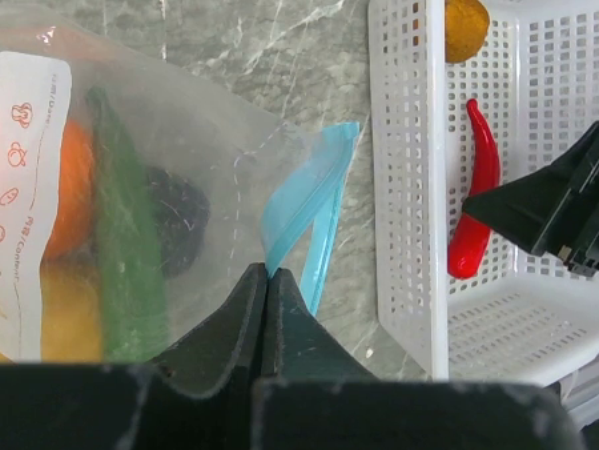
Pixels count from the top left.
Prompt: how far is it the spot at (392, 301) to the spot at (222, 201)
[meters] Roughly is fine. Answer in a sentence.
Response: The real-world distance between the spot at (392, 301) and the spot at (222, 201) is approximately 0.16 meters.

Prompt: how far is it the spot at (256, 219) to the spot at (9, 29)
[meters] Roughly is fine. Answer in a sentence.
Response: The real-world distance between the spot at (256, 219) and the spot at (9, 29) is approximately 0.19 meters.

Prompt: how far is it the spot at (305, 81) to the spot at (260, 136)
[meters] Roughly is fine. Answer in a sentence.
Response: The real-world distance between the spot at (305, 81) and the spot at (260, 136) is approximately 0.06 meters.

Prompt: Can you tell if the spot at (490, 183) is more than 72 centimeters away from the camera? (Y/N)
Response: N

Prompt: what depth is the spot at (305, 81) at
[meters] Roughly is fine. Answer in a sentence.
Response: The spot at (305, 81) has a depth from the camera of 0.38 meters.

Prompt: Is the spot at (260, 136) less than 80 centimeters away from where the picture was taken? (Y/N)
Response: Y

